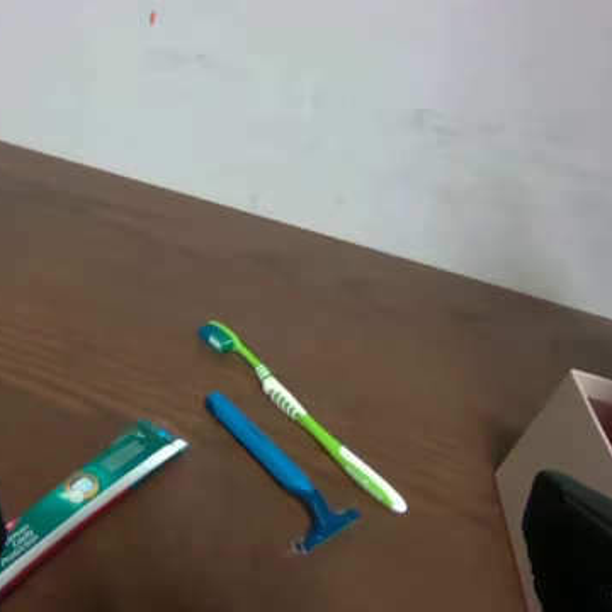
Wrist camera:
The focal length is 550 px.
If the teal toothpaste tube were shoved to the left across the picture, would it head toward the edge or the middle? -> The edge
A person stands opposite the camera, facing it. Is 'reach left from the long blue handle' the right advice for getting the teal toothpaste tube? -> No
